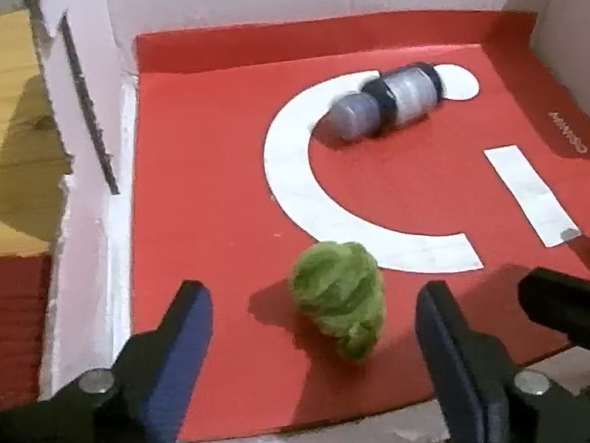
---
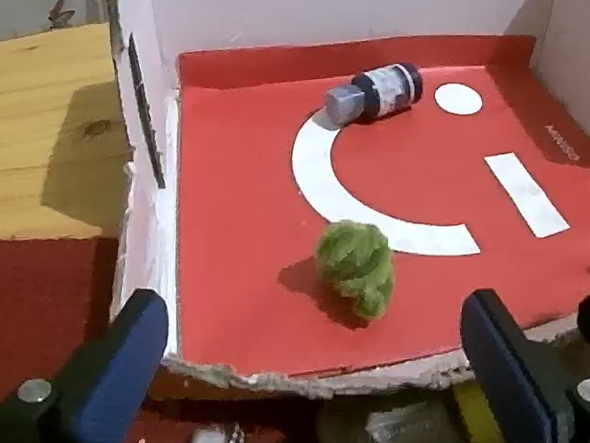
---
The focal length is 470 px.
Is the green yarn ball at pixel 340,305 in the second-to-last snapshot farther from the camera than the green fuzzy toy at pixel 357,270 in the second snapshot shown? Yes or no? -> no
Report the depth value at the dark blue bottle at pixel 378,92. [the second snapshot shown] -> 25.2 centimetres
